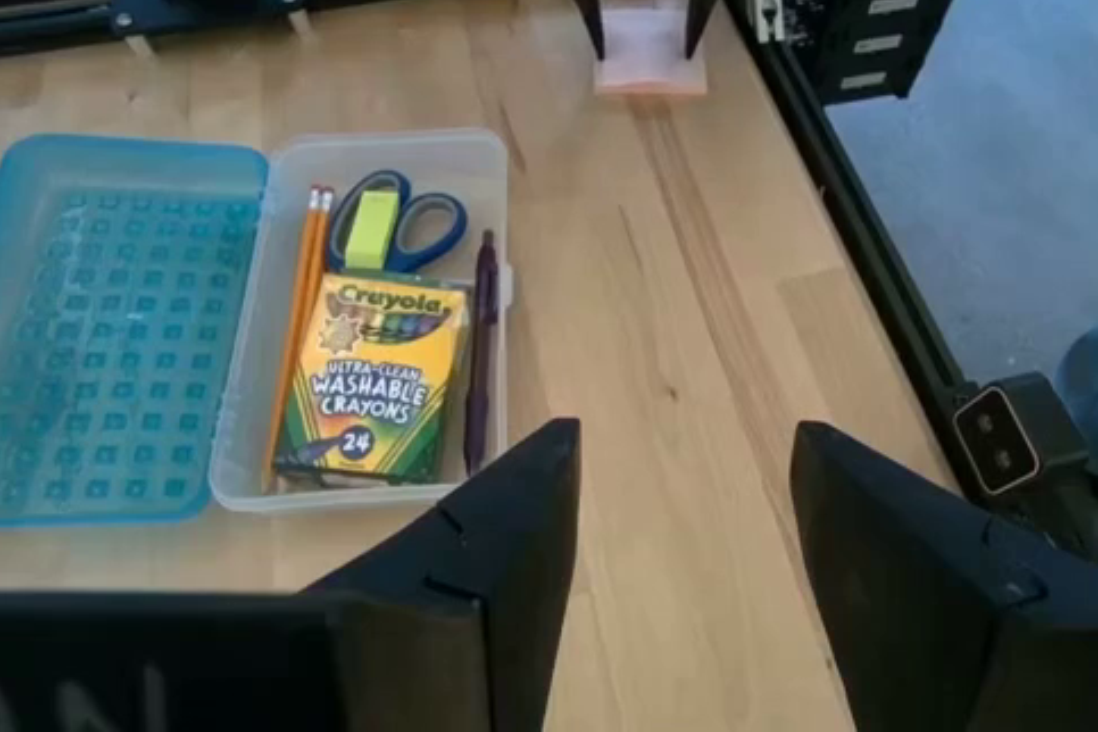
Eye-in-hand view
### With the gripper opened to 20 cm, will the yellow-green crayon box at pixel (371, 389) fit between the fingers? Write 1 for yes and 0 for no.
1

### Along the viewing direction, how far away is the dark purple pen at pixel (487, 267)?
39.7 cm.

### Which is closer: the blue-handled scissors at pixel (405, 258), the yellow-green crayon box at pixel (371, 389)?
The yellow-green crayon box.

